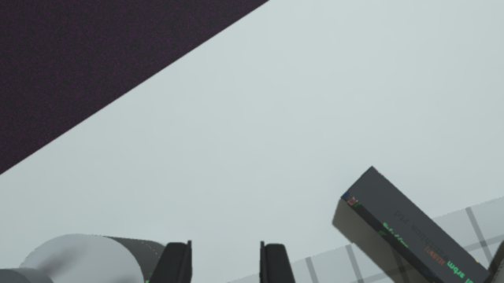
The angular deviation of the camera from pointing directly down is 15°.
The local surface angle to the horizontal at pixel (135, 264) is 90°.
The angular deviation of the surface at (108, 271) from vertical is 25°.
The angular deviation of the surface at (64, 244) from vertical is 26°.
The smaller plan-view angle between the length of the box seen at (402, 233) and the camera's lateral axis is 46°.
